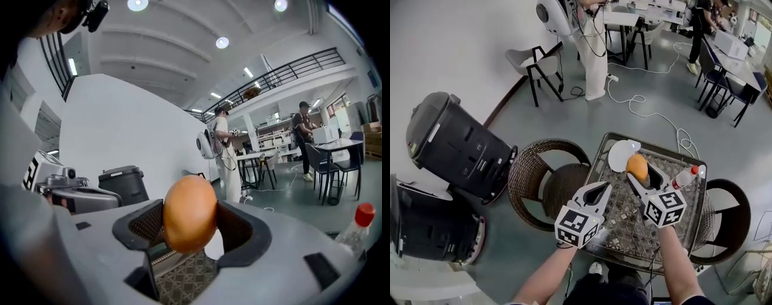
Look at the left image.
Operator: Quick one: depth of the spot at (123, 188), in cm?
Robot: 83 centimetres.
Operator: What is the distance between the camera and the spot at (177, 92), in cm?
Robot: 523 centimetres.
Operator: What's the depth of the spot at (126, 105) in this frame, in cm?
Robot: 149 centimetres.
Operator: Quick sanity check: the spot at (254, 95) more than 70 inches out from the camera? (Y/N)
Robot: Y.
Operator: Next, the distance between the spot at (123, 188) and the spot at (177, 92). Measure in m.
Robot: 6.27 metres.
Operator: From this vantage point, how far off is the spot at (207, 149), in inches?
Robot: 47 inches.
